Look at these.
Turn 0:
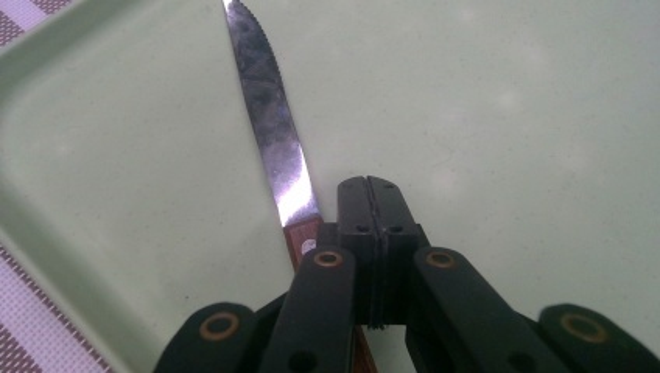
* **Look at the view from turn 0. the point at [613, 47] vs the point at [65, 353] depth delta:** 0.043 m
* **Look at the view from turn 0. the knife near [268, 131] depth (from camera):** 0.123 m
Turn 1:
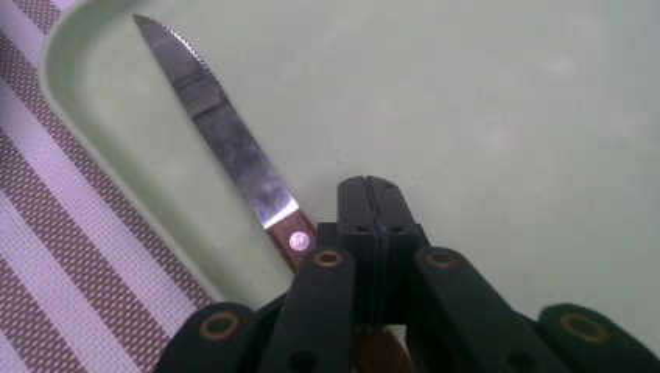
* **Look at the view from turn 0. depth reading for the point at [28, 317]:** 0.103 m
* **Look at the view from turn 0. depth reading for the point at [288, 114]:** 0.126 m
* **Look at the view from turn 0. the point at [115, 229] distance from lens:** 0.110 m
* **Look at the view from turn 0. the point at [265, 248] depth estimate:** 0.110 m
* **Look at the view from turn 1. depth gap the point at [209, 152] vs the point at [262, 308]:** 0.055 m
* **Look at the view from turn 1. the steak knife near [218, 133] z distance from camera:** 0.121 m
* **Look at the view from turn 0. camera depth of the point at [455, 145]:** 0.125 m
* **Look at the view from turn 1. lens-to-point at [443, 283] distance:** 0.064 m
